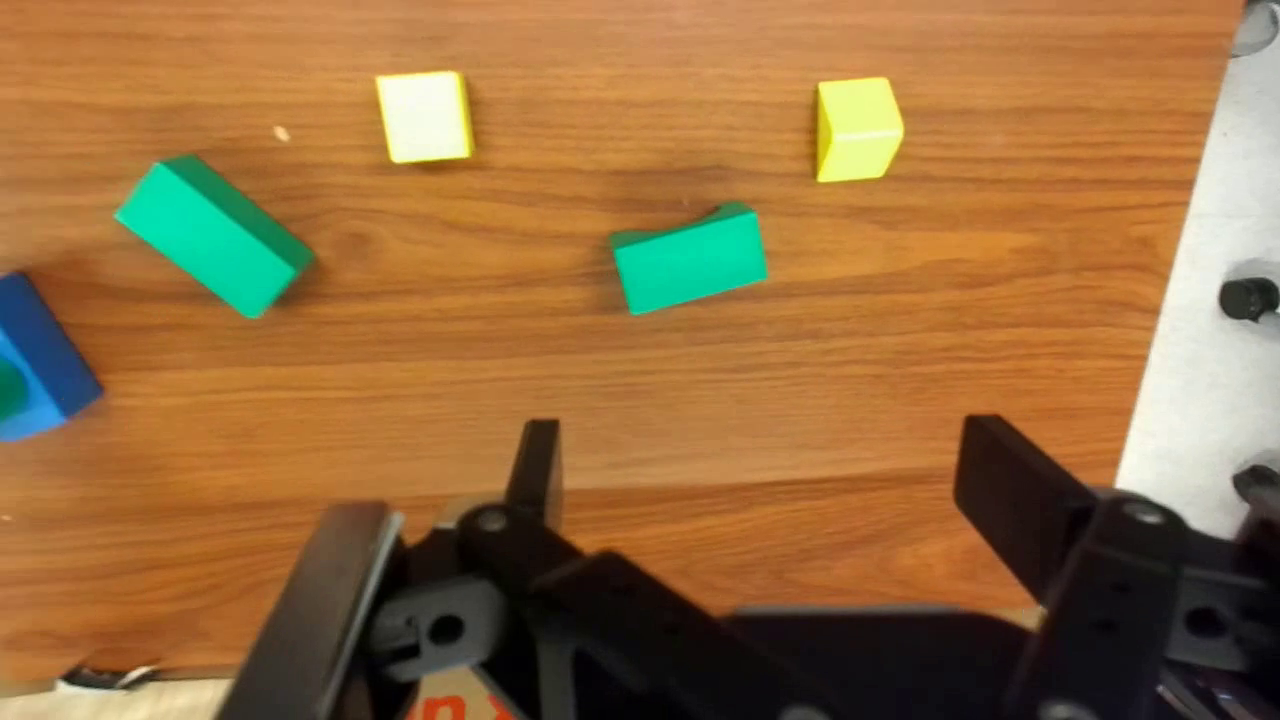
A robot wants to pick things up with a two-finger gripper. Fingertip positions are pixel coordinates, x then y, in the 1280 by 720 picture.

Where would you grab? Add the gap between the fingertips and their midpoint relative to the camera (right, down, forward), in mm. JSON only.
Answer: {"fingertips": [[670, 192], [698, 306]], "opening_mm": 51, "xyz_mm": [18, -48, 314]}

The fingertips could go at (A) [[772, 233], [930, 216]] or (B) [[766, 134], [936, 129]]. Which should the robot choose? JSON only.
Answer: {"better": "B", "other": "misses"}

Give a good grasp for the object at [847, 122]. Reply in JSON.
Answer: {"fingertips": [[792, 136], [911, 130]]}

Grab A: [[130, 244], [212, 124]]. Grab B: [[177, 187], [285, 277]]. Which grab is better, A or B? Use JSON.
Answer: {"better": "A", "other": "too_narrow"}

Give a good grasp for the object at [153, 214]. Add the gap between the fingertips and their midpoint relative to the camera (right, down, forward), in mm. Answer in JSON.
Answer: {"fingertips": [[206, 131], [290, 316]], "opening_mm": 77, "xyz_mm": [-158, -54, 297]}

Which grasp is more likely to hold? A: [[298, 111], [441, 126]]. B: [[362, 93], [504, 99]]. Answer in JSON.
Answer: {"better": "B", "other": "finger_hits_object"}

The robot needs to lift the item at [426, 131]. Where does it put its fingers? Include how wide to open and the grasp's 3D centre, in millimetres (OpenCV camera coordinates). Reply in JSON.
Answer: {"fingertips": [[369, 116], [500, 113]], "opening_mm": 50, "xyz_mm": [-80, -96, 286]}

